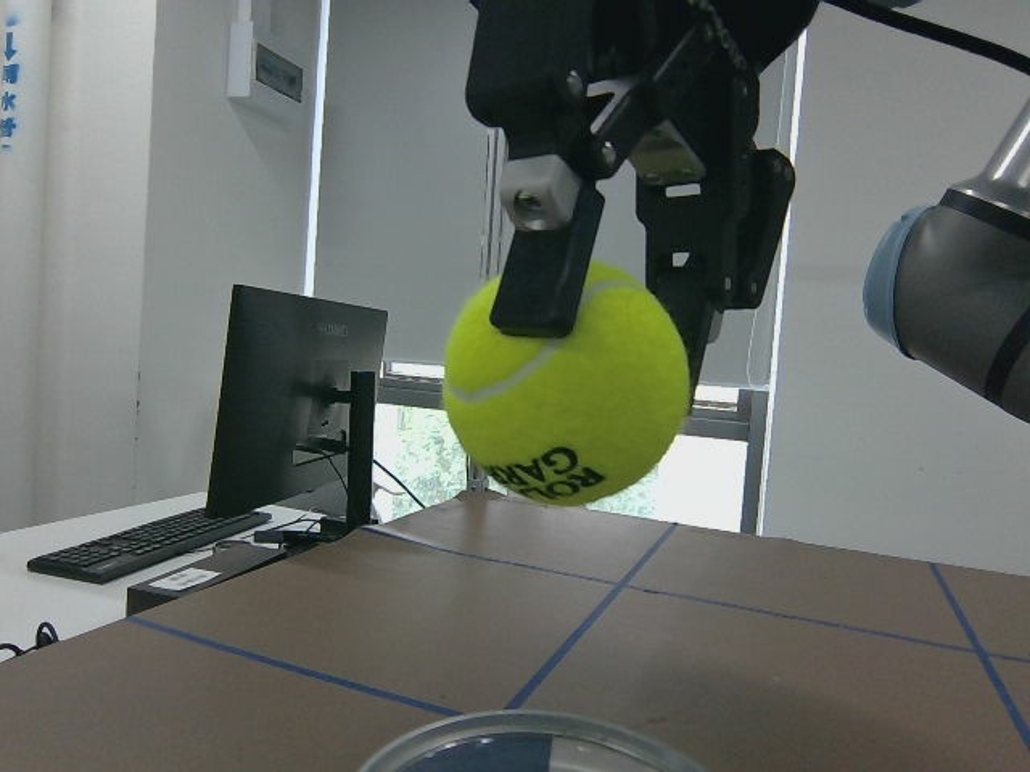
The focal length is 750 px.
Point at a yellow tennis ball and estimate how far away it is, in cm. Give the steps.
Position in the image: (567, 418)
Edges: (447, 408), (686, 365)
Size in pixels = √((686 − 447)² + (408 − 365)²) = 243 px
True size ≈ 6.2 cm
Distance from the camera = focal length × true size ÷ size in pixels = 750 × 6.2 ÷ 243 = 19.1 cm
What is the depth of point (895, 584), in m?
1.033
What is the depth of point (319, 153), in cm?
275.5
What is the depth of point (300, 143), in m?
2.649
